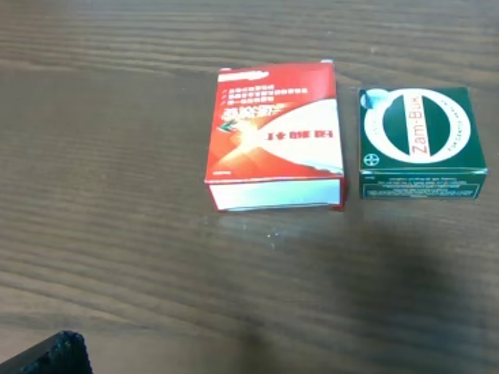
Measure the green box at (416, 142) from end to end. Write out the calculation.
Actual span ≈ 6.0 cm
Edge pixels: (360, 142), (479, 142)
Span in the image = 479 - 360 = 119 px
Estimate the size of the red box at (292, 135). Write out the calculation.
Actual span ≈ 7.0 cm
Edge pixels: (211, 139), (340, 134)
Span in the image = √((340 - 211)² + (139 - 134)²) = 129 px
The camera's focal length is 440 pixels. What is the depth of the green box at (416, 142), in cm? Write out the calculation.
Distance from the camera = focal length · actual span / span in the image = 440 · 6.0 / 119 = 22.2 cm
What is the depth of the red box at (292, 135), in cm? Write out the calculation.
Distance from the camera = focal length · actual span / span in the image = 440 · 7.0 / 129 = 23.9 cm
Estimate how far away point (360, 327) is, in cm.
20.4
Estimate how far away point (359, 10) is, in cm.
34.6
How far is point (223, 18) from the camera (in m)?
0.359
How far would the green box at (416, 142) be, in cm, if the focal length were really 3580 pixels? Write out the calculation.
Distance from the camera = focal length · actual span / span in the image = 3580 · 6.0 / 119 = 180.5 cm
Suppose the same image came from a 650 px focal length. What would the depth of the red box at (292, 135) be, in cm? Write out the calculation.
Distance from the camera = focal length · actual span / span in the image = 650 · 7.0 / 129 = 35.3 cm
